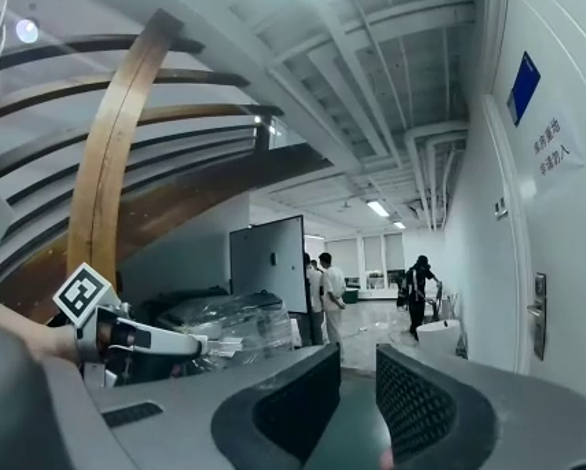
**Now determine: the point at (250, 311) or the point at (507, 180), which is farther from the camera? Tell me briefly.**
Farther: the point at (250, 311)

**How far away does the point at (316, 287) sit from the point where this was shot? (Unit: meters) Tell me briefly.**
Close to 2.883 metres.

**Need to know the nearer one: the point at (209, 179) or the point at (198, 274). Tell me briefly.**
The point at (209, 179), by the look of it.

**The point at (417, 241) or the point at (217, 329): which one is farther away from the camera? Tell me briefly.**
Looks like the point at (417, 241).

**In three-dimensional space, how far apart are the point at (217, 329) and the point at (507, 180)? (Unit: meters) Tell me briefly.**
My estimate is 1.514 metres.

